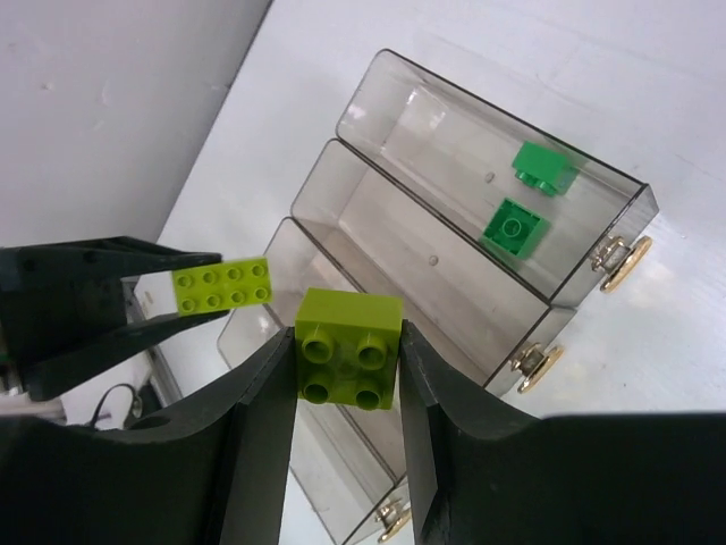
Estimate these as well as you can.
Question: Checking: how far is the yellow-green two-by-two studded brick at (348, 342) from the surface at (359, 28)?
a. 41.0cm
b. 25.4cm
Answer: a

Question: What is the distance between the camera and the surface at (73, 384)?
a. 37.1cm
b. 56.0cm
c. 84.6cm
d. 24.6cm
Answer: d

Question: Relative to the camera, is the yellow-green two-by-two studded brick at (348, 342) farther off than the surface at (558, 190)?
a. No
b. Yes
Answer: a

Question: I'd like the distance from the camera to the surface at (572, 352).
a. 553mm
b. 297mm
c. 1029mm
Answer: b

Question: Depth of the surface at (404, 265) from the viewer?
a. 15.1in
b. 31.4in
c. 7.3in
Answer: a

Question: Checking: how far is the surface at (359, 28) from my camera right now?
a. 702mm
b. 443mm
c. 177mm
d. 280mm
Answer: b

